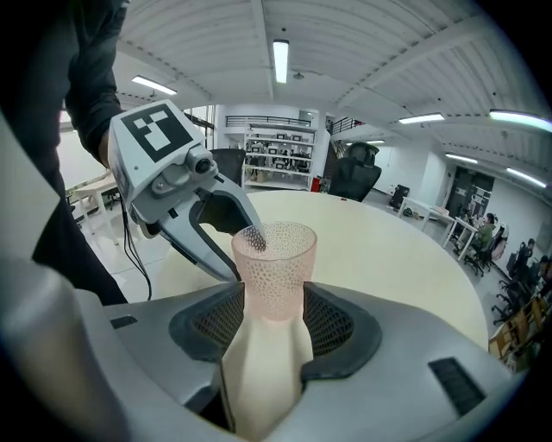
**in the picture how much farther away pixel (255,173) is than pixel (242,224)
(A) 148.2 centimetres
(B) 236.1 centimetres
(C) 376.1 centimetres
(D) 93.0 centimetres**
(C)

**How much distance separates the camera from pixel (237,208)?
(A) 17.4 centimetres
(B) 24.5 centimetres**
(A)

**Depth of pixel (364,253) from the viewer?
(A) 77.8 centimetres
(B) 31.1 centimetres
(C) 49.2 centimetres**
(B)

